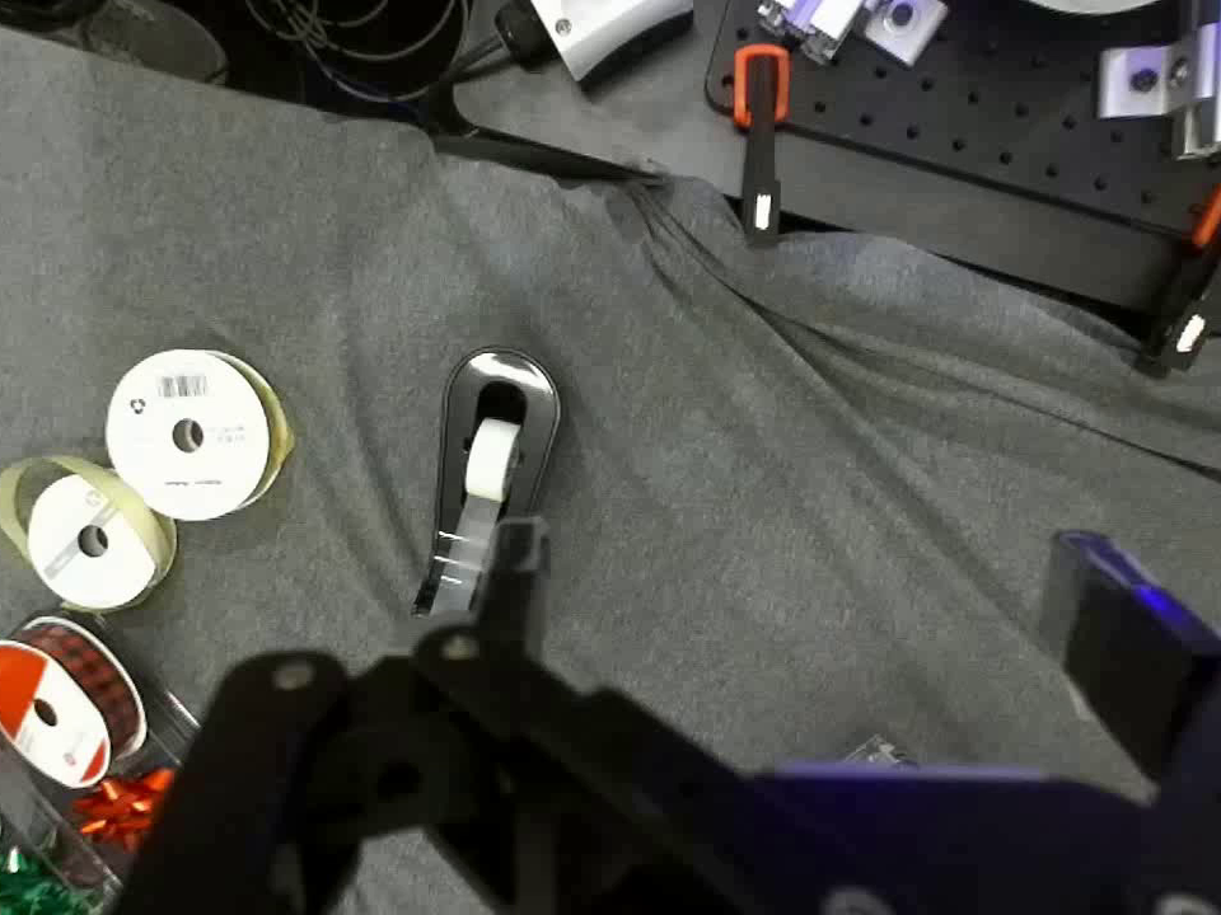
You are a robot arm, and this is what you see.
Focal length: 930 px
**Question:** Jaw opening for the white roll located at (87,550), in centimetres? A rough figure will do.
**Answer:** 8 centimetres or so.

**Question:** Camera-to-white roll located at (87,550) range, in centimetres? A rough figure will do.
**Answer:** 56 centimetres.

